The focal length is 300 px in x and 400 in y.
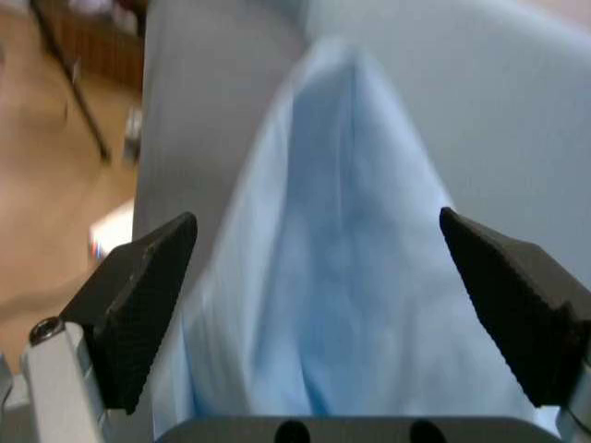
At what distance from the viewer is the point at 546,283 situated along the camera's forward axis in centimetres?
7.8

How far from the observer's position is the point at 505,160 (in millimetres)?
283

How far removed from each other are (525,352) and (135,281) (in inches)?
4.21

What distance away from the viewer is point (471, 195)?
286mm

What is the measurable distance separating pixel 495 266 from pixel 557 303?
2.0 cm

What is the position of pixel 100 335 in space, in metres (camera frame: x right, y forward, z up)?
(-0.044, 0.067, -0.019)

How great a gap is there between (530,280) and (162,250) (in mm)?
106

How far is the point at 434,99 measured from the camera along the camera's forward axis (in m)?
0.330

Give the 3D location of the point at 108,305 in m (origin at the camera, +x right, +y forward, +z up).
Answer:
(-0.046, 0.073, -0.015)

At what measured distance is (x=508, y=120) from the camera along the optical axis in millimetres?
285

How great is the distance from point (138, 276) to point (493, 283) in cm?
10.5

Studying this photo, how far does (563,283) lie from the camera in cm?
7.8

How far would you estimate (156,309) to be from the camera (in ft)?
0.292

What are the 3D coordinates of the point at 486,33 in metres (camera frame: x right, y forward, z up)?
(0.186, 0.285, 0.137)

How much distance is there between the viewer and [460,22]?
30.9cm

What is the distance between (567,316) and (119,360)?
0.352 feet

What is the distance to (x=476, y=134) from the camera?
288mm
